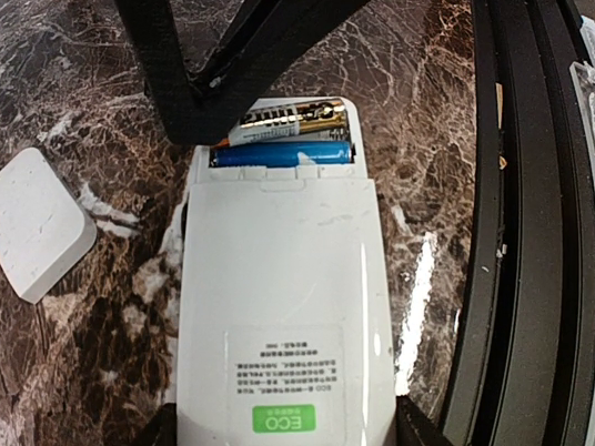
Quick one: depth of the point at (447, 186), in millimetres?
~128mm.
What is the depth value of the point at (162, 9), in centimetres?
~6cm.
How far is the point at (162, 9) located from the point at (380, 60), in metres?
~0.11m.
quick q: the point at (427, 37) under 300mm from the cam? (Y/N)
Y.
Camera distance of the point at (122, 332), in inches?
~4in.
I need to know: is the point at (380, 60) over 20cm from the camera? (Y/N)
N.
